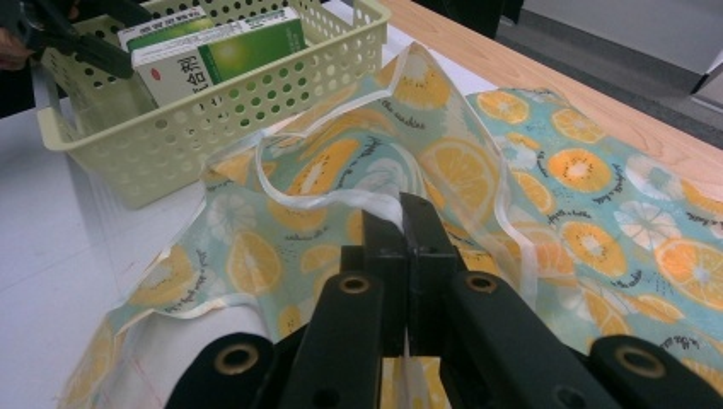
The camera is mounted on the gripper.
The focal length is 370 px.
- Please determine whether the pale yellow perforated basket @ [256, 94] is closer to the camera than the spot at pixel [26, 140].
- Yep
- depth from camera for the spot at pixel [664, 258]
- 0.256 metres
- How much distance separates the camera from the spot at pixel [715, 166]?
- 0.332 metres
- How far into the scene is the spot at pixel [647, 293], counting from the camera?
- 0.242 metres
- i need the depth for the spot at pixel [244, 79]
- 0.295 metres
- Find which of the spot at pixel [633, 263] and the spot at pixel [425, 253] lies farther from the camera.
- The spot at pixel [633, 263]
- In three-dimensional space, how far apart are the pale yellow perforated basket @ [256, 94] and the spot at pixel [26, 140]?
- 0.283 metres
